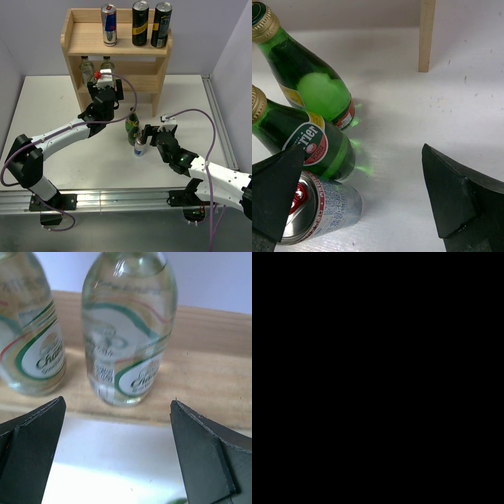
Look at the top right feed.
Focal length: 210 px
1. L/R offset to the silver can @ (325,207) from the tips?
1. left 0.026 m
2. right 0.026 m
1. left 0.026 m
